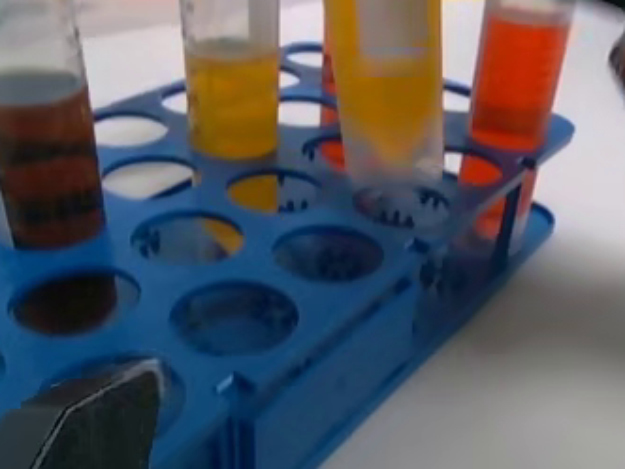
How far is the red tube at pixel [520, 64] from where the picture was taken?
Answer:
23.9 centimetres
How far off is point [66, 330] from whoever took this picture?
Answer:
17.0 centimetres
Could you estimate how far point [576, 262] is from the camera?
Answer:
26.8 centimetres
